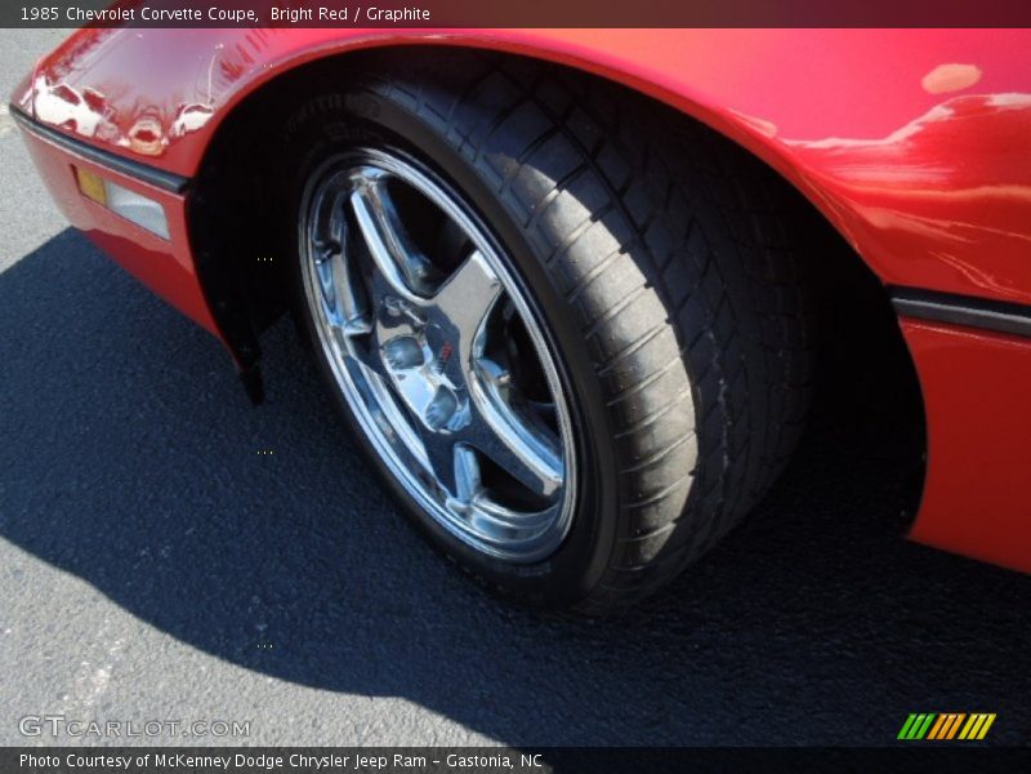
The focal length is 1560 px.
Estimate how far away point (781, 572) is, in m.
1.80
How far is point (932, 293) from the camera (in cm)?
129.1
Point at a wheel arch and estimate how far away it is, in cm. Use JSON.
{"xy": [294, 75], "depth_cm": 160.3}
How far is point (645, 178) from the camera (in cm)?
143.0
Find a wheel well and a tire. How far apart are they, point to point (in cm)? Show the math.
Wheel well: pixel (267, 272), depth ≈ 188.7 cm
Tire: pixel (599, 299), depth ≈ 142.3 cm
Offset in the image plane ≈ 38.1 cm
Depth offset = 188.7 - 142.3 = 46.4 cm
Distance = √(offset in the image plane² + depth offset²) = √(38.1² + 46.4²) = 60.0 cm
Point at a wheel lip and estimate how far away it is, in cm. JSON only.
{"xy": [522, 308], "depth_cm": 151.0}
